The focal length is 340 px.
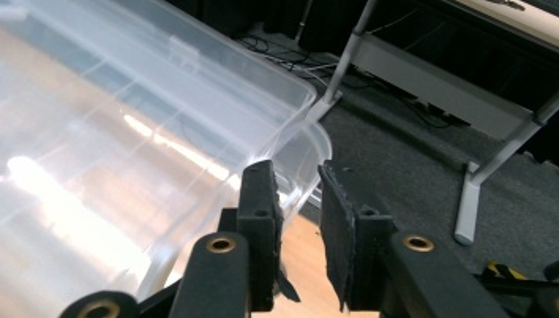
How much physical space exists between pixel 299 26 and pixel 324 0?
0.705ft

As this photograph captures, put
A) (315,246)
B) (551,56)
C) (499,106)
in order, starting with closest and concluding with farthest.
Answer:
1. (315,246)
2. (551,56)
3. (499,106)

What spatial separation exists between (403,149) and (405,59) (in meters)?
0.416

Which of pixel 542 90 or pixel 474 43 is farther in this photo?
pixel 474 43

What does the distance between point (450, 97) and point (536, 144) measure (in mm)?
695

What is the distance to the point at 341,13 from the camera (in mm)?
1810

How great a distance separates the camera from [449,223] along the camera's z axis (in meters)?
1.366

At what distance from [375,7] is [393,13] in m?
0.282

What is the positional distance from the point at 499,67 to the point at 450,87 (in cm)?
34.6

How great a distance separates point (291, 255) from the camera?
0.343 metres

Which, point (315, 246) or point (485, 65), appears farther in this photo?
point (485, 65)

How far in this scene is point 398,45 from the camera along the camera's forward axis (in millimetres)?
1635

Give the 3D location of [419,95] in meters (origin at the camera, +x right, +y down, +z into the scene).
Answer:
(0.594, -0.268, 1.479)

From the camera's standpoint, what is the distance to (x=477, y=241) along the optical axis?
133.4cm

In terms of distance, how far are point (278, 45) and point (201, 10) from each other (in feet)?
2.020

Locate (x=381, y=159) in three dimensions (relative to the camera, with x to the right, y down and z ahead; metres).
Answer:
(0.447, 0.001, 1.524)

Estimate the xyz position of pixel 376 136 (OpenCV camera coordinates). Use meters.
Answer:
(0.453, -0.102, 1.621)

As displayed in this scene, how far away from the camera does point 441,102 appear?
4.759 feet

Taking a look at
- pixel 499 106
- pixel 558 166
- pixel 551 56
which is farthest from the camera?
pixel 558 166

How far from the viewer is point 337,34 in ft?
6.189

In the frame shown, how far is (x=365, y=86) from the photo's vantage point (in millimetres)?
1902

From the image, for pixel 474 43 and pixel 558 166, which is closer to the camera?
pixel 474 43

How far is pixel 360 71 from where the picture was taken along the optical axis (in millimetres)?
1918
